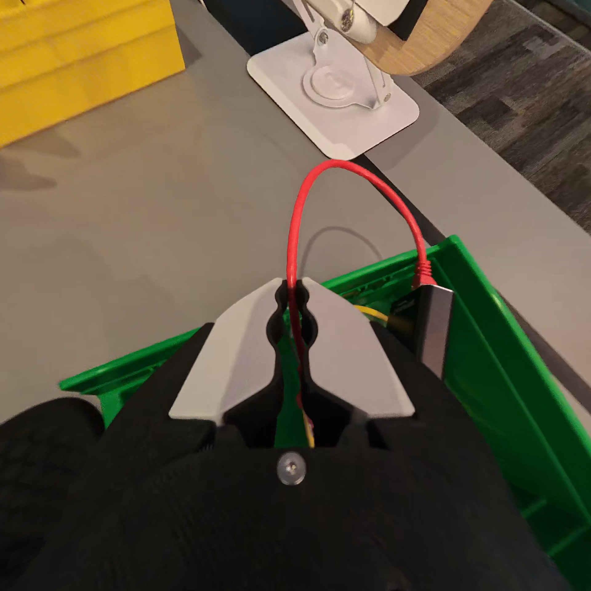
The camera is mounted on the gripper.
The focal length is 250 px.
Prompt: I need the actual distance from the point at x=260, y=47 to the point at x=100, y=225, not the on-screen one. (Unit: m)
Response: 0.356 m

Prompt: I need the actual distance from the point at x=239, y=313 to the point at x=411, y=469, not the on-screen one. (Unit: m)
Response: 0.074 m

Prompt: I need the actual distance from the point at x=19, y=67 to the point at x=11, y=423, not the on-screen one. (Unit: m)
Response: 0.353 m

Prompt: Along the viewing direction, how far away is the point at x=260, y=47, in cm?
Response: 37.8 cm

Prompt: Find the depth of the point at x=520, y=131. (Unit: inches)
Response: 52.8 in

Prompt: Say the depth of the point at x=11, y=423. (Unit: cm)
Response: 20.8 cm

